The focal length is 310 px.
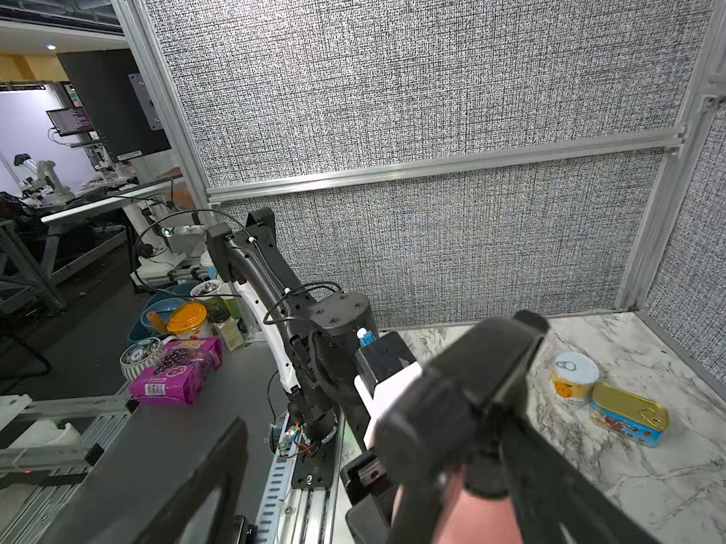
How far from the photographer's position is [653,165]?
613 mm

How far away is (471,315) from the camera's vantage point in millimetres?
836

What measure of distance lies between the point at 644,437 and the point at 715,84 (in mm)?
587

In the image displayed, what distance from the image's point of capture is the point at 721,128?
0.517 m

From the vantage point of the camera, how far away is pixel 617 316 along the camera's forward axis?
0.721m

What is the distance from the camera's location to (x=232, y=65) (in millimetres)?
595

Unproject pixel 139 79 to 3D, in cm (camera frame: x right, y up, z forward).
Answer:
(-52.5, 42.4, 72.7)

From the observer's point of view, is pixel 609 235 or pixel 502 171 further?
pixel 609 235

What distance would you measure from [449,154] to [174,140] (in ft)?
1.915

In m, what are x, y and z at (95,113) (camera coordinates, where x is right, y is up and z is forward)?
(-0.589, 0.328, 0.687)

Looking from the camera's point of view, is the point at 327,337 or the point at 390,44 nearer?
the point at 327,337

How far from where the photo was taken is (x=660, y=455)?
482 mm

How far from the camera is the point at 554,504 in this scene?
7.0 centimetres

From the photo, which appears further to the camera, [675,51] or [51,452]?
[51,452]

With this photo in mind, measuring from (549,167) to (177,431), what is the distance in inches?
37.24

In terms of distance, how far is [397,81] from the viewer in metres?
0.582

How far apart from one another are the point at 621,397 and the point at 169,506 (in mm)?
691

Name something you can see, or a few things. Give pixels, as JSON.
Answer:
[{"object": "nozzle", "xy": [469, 400]}]
